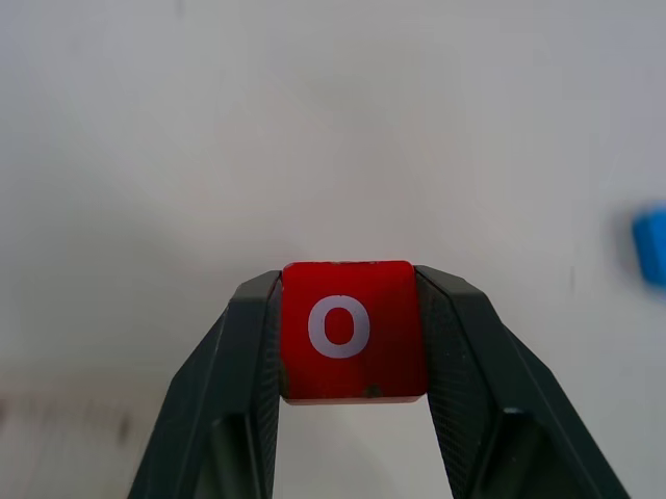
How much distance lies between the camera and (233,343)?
67 mm

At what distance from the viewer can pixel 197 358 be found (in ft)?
0.217

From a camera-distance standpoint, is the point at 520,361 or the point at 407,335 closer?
the point at 520,361

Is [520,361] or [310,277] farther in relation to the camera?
[310,277]

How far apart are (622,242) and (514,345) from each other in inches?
5.15

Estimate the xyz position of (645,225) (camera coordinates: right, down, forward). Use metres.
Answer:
(0.124, -0.010, 0.158)

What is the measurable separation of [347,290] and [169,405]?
4.7cm

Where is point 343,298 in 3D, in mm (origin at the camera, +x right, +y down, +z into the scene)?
(4, 11, 95)

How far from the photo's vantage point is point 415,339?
91mm

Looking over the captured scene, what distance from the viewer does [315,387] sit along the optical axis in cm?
8.9

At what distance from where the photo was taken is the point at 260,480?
0.067m

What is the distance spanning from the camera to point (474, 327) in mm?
68

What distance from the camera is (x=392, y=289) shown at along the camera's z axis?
0.096 meters

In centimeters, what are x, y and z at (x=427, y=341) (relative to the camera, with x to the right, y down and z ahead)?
(2.1, 2.0, 8.8)

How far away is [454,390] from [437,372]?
10 millimetres

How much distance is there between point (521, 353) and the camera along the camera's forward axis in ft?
0.212

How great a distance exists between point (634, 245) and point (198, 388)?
17.3 centimetres

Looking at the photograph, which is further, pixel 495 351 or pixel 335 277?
pixel 335 277

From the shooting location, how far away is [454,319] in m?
0.071

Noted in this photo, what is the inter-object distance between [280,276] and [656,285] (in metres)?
0.146
